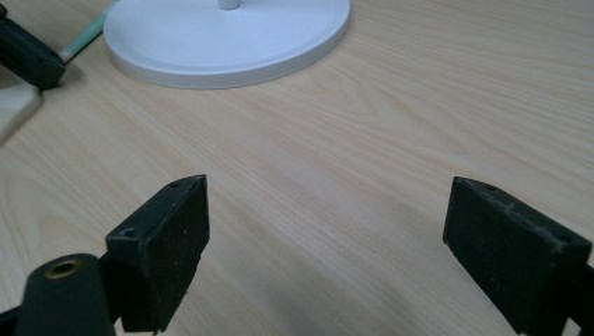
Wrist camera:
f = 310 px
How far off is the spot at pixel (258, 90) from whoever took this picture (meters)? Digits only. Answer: 0.207
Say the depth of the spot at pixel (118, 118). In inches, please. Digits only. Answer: 7.6
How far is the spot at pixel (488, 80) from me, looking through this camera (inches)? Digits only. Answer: 8.1
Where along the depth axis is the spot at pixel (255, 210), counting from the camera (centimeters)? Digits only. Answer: 14.8
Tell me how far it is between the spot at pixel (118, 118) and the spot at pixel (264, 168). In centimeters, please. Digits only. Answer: 10.6
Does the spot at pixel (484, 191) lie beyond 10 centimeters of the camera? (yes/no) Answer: No
